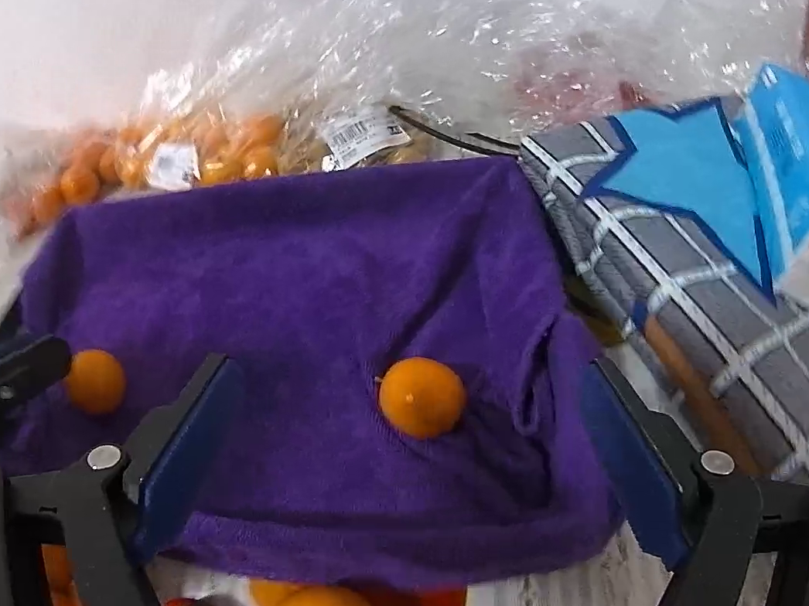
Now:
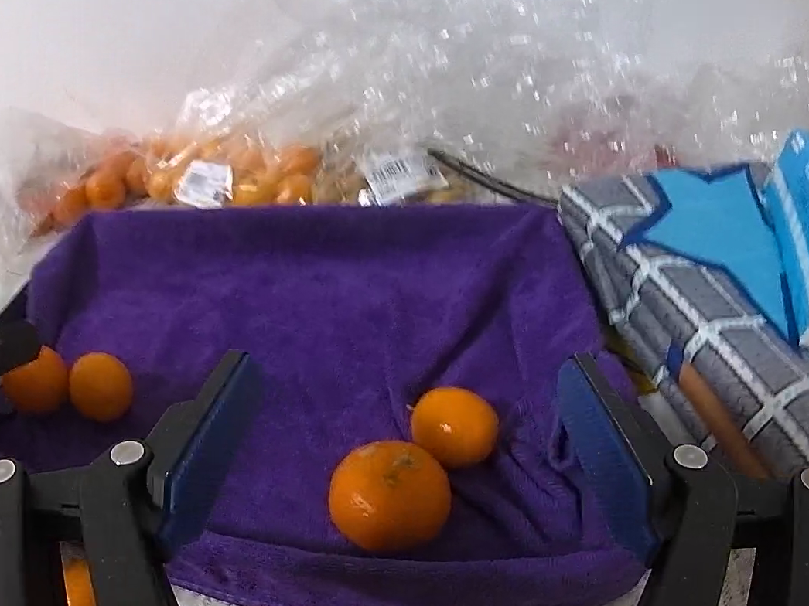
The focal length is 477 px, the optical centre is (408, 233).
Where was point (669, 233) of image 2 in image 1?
[632, 180]
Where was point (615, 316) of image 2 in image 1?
[581, 267]
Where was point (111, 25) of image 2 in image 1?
[66, 20]
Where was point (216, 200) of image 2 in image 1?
[186, 181]
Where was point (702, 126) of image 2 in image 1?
[672, 59]
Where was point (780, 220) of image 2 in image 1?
[753, 157]
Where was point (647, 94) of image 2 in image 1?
[612, 30]
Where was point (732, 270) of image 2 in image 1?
[700, 215]
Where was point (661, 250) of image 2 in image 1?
[623, 199]
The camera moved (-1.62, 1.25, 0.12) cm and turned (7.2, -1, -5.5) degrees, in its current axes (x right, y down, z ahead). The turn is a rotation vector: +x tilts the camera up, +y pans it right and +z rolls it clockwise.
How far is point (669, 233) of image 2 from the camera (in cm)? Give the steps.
Match in image 1: (632, 180)
Lens distortion: too large to triangulate
Depth ≈ 22.1 cm
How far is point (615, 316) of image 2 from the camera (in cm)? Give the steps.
Match in image 1: (581, 267)
Lens distortion: too large to triangulate
Depth ≈ 21.9 cm
